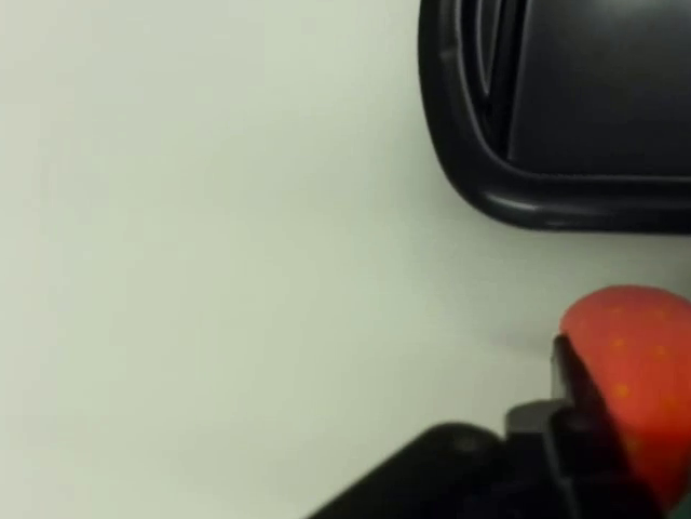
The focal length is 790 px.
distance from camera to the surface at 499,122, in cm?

Depth: 23.1 cm.

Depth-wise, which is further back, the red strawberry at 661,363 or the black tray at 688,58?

The black tray is more distant.

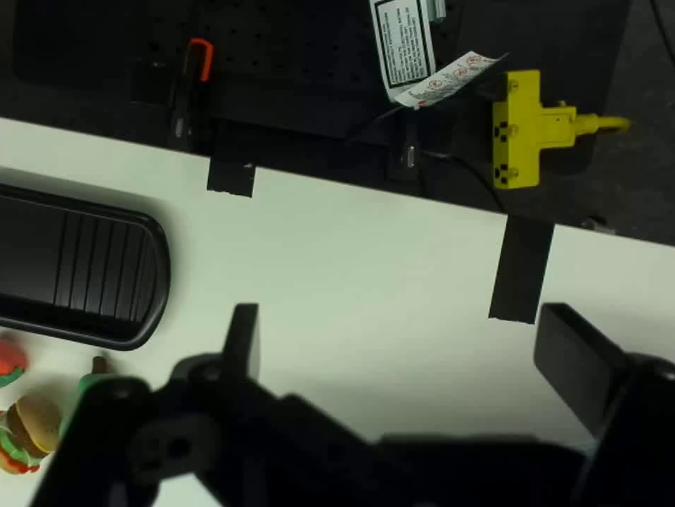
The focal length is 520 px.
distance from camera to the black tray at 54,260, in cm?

Depth: 55.3 cm.

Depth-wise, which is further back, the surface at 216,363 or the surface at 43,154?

The surface at 43,154 is more distant.

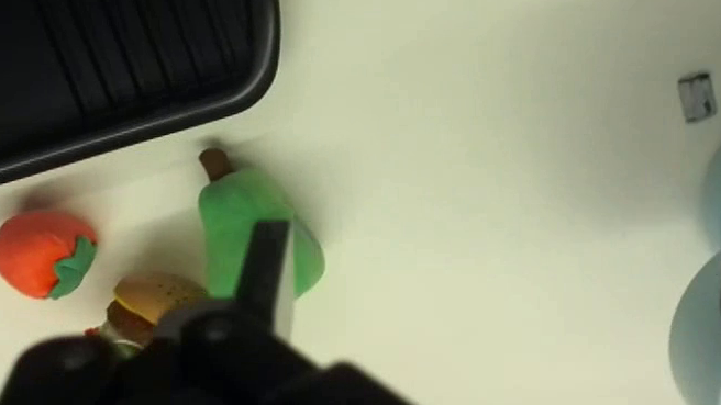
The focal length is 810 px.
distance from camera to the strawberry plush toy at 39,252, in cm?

Depth: 44.0 cm.

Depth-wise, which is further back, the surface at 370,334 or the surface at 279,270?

The surface at 370,334 is more distant.

